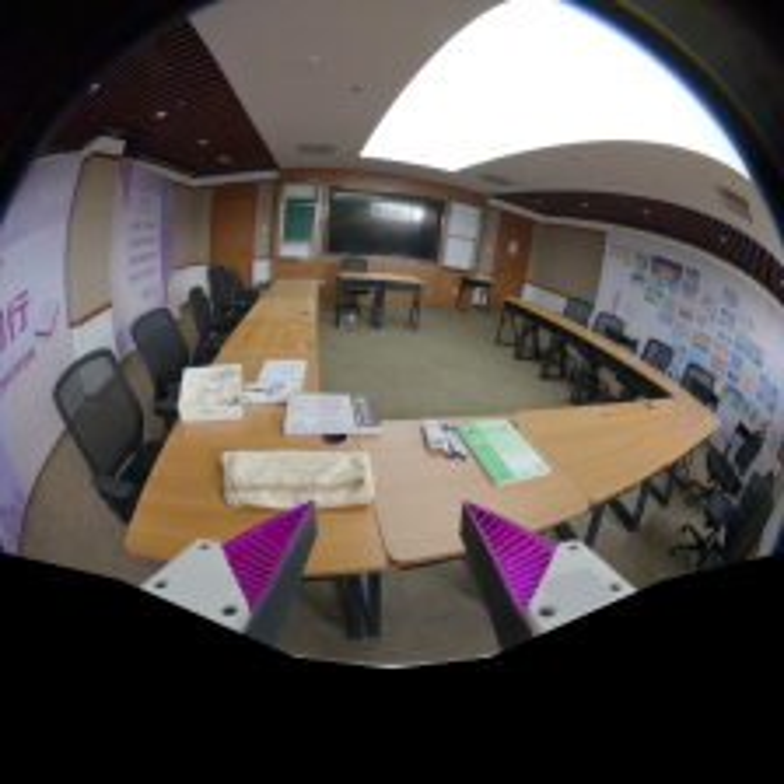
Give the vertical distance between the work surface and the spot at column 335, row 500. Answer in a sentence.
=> It's 1.6cm up.
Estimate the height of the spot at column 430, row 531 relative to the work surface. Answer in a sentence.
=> It's 0.0cm up.
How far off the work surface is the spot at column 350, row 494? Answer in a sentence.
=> Its height is 2.7cm.
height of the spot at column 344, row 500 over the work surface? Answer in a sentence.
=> Its height is 1.8cm.
